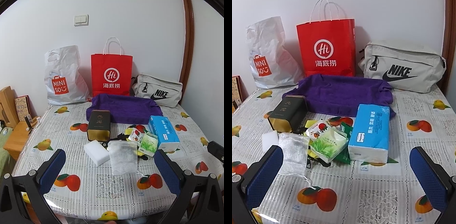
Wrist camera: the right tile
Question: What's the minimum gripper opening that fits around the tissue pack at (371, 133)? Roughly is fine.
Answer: 0.09 m

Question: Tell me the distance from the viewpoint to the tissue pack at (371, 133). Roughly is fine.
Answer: 0.33 m

